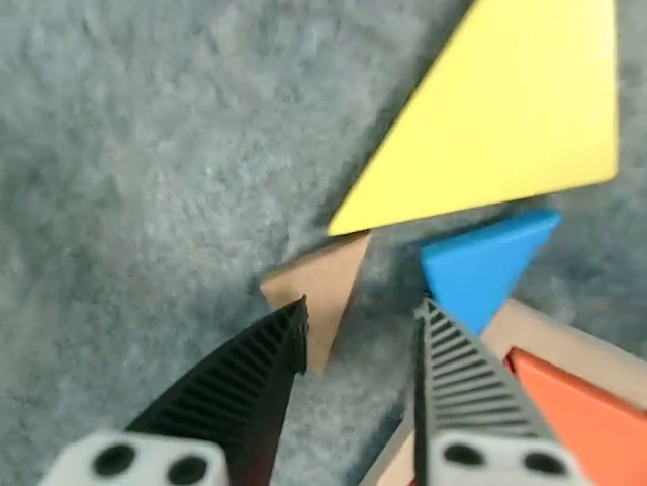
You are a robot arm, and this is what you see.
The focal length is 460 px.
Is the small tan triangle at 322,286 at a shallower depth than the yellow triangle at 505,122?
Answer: no
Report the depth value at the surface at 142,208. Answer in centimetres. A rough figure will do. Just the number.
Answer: 13
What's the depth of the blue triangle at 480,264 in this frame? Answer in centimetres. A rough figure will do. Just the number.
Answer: 12
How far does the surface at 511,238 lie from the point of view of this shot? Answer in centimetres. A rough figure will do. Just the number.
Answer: 11
